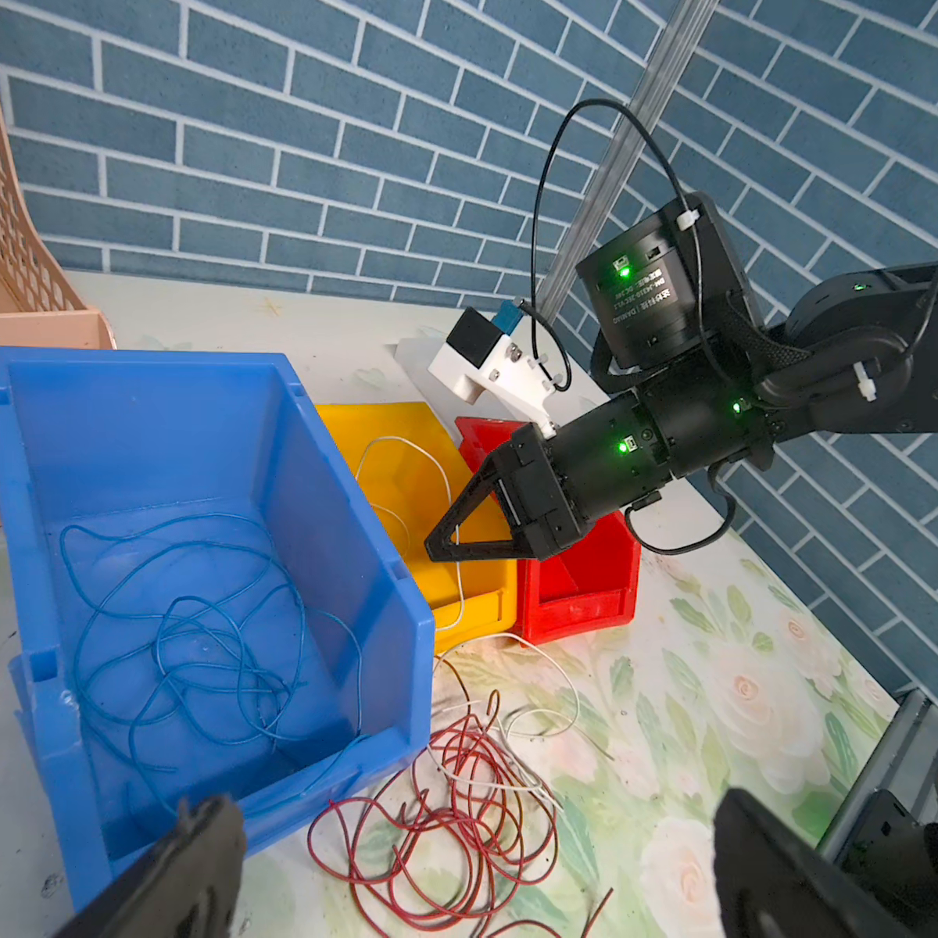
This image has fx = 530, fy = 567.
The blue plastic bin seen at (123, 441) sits 31.2 centimeters from the gripper's fingertips.
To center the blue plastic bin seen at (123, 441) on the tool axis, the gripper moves 20.8 centimeters to the left and 2.2 centimeters down.
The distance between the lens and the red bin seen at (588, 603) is 40.8 centimeters.
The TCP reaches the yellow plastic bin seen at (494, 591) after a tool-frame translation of 1.4 centimeters to the right, 13.2 centimeters down and 24.2 centimeters forward.
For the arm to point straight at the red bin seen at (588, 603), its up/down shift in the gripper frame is 16.2 centimeters down.
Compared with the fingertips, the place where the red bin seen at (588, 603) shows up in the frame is higher.
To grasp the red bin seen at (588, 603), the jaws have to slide right.
